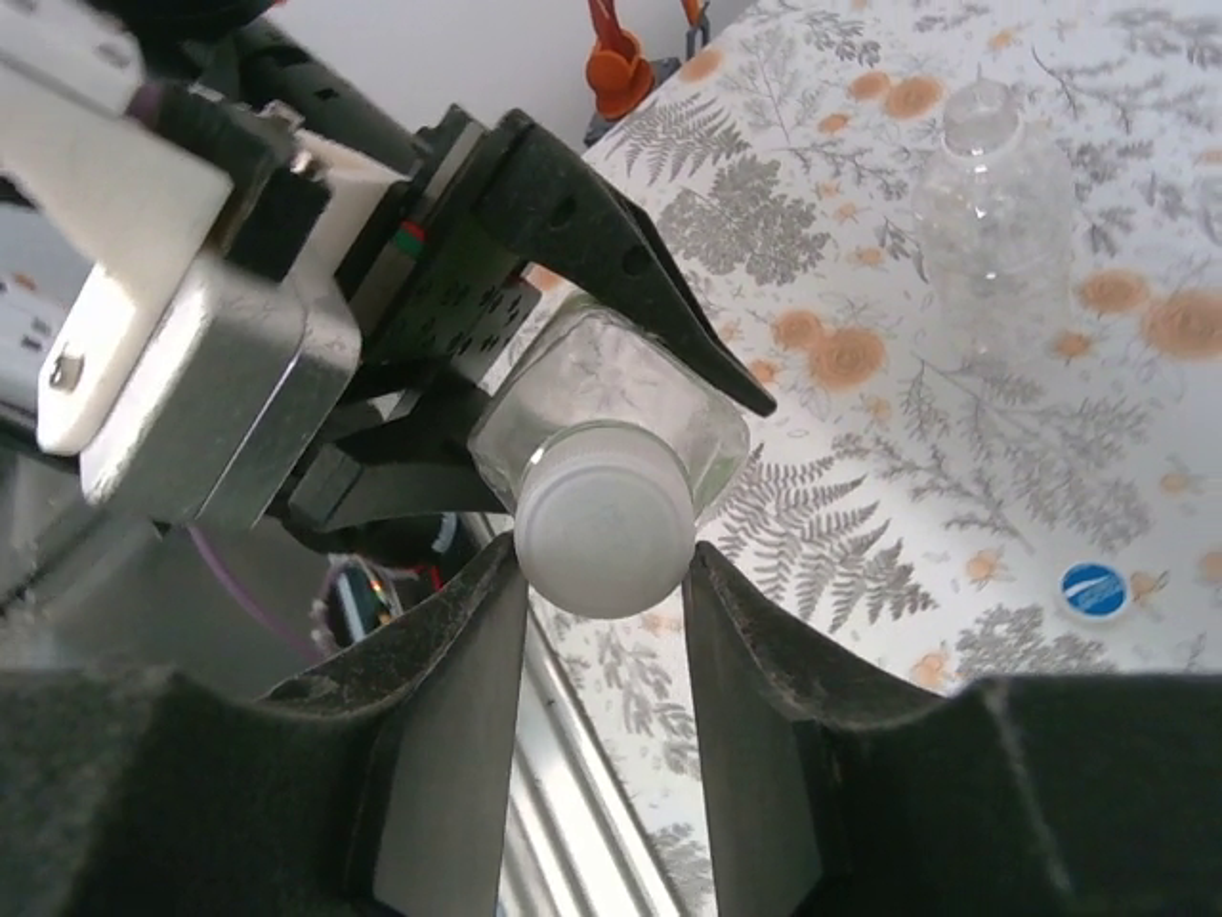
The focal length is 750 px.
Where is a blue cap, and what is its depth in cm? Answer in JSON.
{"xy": [1093, 589], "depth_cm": 33.0}
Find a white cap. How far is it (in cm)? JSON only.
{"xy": [608, 518], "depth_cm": 13.6}
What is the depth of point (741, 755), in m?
0.083
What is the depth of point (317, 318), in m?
0.108
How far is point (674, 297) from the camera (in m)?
0.193
